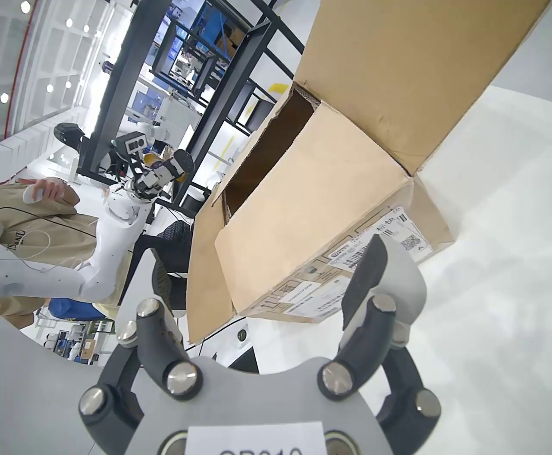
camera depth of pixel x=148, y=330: 7.0 centimeters.
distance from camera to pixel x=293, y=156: 25.2 centimeters.
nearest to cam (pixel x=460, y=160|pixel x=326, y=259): Pixel x=326, y=259.
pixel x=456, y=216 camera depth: 23.9 centimeters.
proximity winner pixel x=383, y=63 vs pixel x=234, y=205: Pixel x=383, y=63.
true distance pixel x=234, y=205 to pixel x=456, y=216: 33.9 centimeters.
